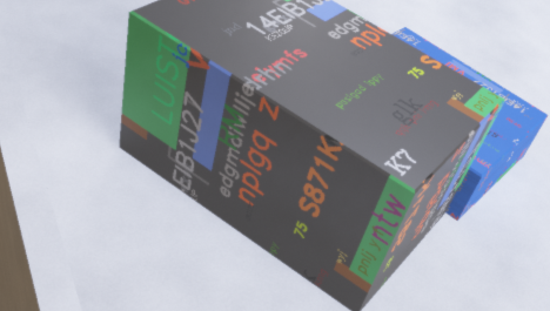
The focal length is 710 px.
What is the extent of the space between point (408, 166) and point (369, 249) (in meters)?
0.034

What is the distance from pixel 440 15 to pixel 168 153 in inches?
9.68

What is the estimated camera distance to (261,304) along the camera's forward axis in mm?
258

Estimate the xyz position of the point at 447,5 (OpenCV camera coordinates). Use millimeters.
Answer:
(114, -100, 474)

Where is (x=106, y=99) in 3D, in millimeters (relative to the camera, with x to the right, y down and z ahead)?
(-75, -25, 328)

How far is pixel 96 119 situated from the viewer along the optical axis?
0.316 m

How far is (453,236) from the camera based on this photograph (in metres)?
0.307

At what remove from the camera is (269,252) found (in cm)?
27.6

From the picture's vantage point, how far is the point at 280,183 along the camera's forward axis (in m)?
0.255

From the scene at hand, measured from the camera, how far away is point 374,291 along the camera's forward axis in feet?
0.869

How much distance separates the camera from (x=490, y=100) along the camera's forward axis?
0.270m

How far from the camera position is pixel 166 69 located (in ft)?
0.868

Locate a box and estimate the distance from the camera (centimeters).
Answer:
[300,123], 23.7 centimeters
